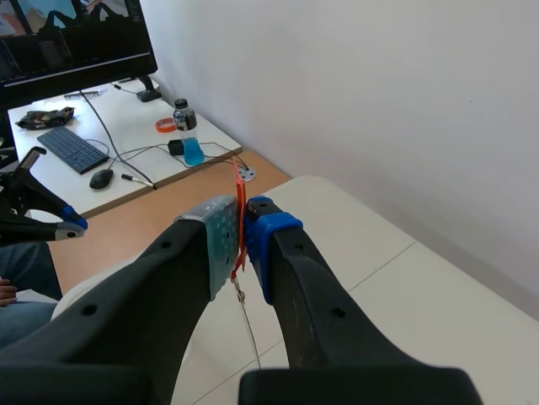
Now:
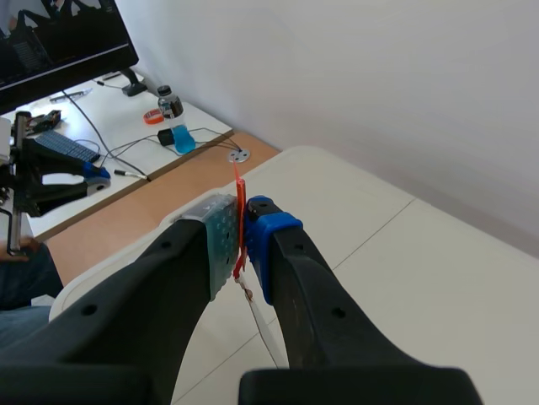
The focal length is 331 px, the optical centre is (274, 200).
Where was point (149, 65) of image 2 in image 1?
[167, 75]
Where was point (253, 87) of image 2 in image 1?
[267, 110]
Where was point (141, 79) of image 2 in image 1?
[156, 86]
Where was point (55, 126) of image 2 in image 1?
[66, 123]
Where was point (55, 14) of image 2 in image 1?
[83, 18]
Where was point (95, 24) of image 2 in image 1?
[120, 31]
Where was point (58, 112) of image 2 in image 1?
[71, 109]
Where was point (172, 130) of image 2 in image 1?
[183, 141]
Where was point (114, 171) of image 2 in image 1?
[122, 175]
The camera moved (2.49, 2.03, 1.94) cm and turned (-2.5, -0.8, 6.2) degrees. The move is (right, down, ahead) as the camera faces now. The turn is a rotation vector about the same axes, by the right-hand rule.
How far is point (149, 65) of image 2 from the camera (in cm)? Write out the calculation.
Same point in image 1: (167, 75)
Lens distortion: small
With the camera's turn undone = (167, 75) rotated by (2.5, 0.8, -6.2) degrees = (157, 71)
Parallax in x = 157 - 149 = 8 px, too small to triangulate
Depth by eye ≈ 156.4 cm
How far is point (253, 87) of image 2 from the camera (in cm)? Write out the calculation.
Same point in image 1: (267, 110)
Lens distortion: small
With the camera's turn undone = (267, 110) rotated by (2.5, 0.8, -6.2) degrees = (261, 95)
Parallax in x = 261 - 253 = 8 px, too small to triangulate
Depth by eye ≈ 99.2 cm
